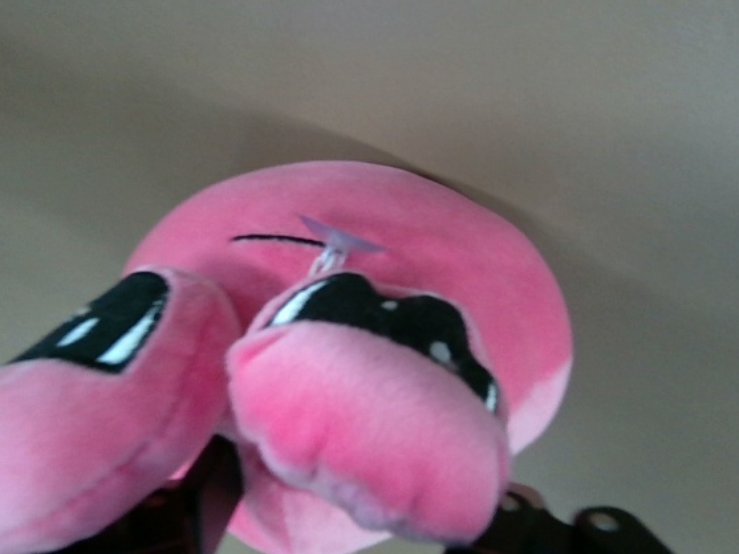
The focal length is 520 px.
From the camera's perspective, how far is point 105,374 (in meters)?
0.118

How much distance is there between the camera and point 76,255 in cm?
29.6

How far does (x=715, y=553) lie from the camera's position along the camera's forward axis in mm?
331

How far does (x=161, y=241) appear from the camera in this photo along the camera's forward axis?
25.5cm

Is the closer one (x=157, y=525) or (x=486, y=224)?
(x=157, y=525)

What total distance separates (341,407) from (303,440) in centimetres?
1.1

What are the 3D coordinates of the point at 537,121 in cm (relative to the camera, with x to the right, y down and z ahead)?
(7.3, -6.8, 21.8)

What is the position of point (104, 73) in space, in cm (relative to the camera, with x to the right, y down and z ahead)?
(-12.4, -9.5, 24.0)

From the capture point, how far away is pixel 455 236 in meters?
0.214

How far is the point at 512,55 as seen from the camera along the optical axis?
207mm

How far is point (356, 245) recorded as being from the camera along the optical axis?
20.8 centimetres

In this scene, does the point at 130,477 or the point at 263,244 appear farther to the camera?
the point at 263,244

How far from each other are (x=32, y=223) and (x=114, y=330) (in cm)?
20.6

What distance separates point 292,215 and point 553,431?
0.674 ft

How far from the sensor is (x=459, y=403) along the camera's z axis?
114 mm

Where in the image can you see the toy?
(394, 278)

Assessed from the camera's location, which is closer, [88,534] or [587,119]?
[88,534]

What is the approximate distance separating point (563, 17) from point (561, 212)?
0.084m
